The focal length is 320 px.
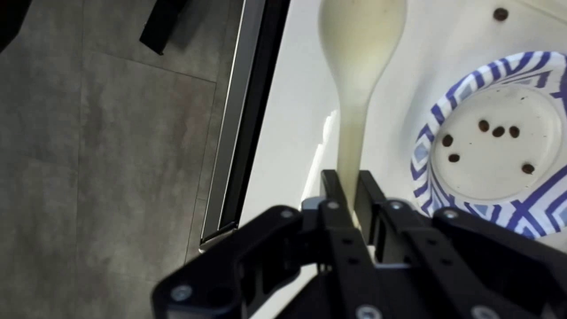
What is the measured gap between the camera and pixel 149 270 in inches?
56.66

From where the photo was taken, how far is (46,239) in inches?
55.30

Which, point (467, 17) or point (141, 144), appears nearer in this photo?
point (467, 17)

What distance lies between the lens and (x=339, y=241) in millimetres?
97

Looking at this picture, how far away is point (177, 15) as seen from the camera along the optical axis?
95.0 cm

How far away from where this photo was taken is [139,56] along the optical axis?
43.96 inches

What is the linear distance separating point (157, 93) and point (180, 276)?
1187 millimetres

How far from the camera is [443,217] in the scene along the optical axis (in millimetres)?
119

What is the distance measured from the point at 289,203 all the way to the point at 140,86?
3.434 feet

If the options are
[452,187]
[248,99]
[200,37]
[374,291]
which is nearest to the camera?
[374,291]

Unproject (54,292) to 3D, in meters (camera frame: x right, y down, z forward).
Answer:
(-1.074, 0.609, 1.509)

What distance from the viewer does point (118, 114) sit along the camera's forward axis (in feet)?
3.911

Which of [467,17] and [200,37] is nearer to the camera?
[467,17]

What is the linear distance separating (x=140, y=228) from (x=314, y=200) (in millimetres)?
1397

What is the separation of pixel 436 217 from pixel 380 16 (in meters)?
0.093

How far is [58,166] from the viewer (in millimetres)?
1278

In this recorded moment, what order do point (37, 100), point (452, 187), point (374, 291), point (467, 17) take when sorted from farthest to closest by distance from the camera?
point (37, 100) > point (452, 187) > point (467, 17) > point (374, 291)

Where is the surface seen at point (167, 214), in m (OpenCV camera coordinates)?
(-0.487, 0.219, 1.335)

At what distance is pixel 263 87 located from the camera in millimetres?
306

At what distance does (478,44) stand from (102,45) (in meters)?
1.198

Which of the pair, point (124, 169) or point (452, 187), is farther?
point (124, 169)

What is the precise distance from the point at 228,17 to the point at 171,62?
0.825 ft

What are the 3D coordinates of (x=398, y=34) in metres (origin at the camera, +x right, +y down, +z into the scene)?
(0.053, -0.060, 0.155)
